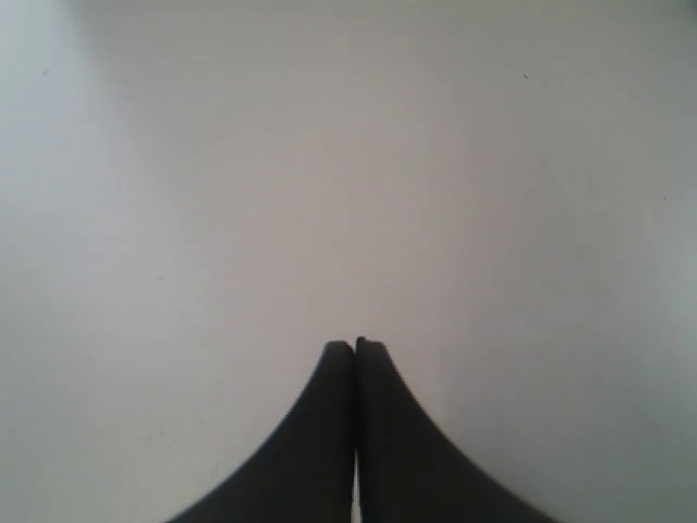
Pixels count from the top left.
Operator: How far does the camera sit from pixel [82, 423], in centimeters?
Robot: 22.5
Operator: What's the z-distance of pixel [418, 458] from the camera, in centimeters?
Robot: 7.3
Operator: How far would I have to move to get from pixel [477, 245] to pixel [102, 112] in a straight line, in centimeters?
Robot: 28.1
